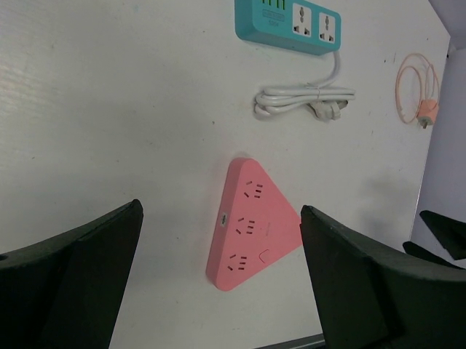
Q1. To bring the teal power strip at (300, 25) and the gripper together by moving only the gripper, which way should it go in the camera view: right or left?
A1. right

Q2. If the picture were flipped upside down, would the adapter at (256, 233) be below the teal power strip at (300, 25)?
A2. no

